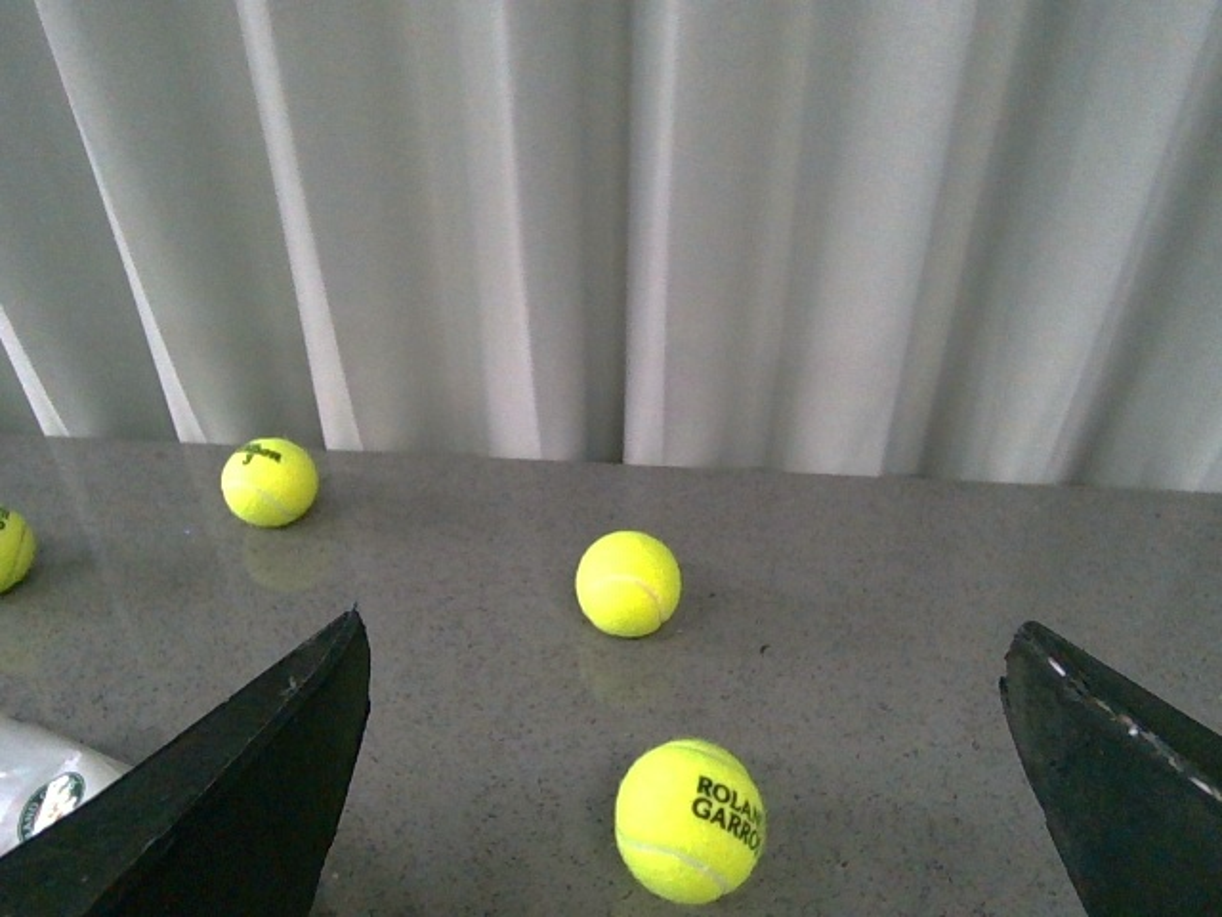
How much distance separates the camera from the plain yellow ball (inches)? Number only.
18.3

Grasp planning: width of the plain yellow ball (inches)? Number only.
2.7

